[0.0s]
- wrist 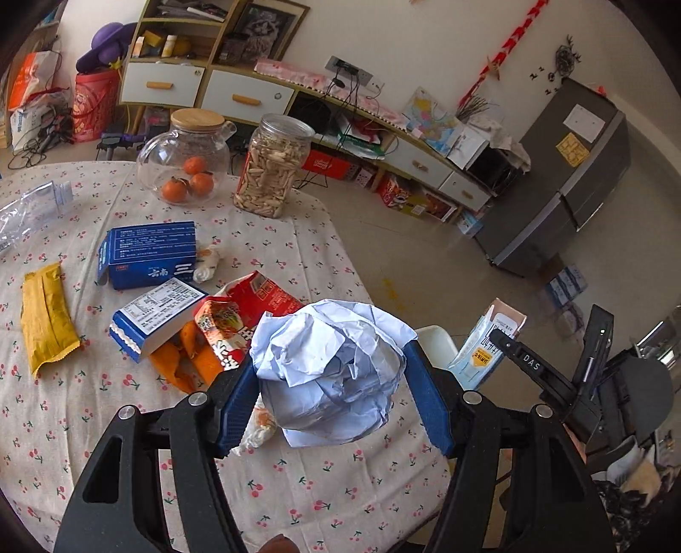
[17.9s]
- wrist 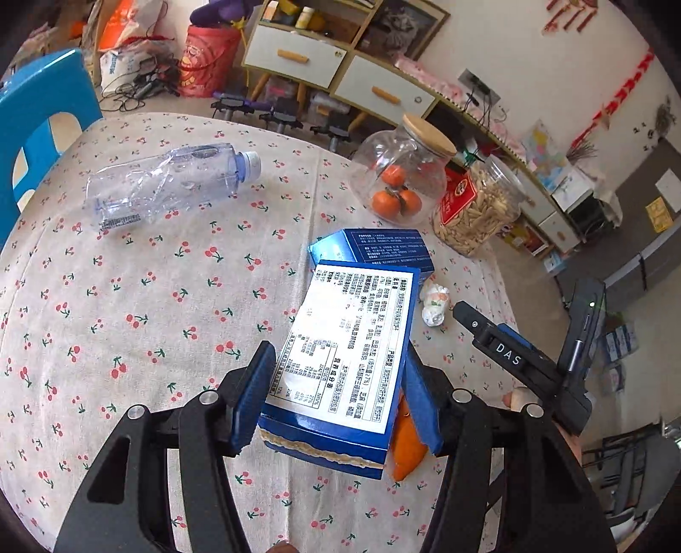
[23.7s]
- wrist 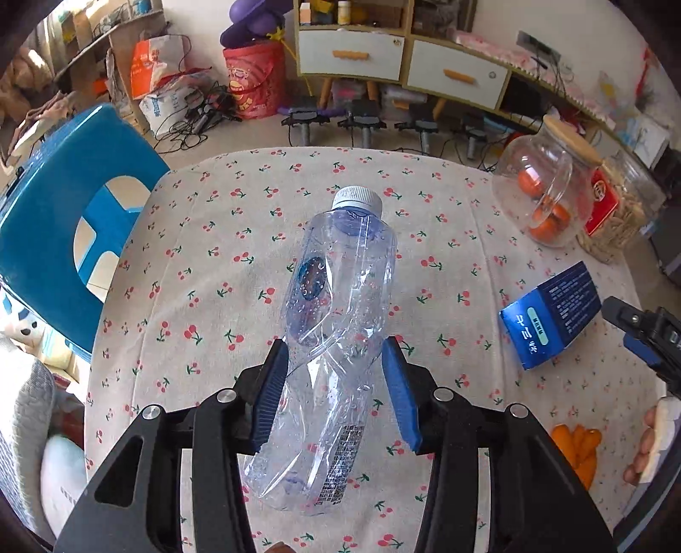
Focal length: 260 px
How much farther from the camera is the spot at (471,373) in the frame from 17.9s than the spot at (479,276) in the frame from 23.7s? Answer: 7.2 cm
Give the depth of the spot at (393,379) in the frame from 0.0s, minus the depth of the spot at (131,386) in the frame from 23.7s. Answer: -6.1 cm
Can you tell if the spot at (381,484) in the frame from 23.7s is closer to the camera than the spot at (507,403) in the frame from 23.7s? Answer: yes
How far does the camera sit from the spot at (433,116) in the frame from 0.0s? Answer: approx. 128.1 cm
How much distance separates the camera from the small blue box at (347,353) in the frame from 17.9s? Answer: approx. 10.4 cm
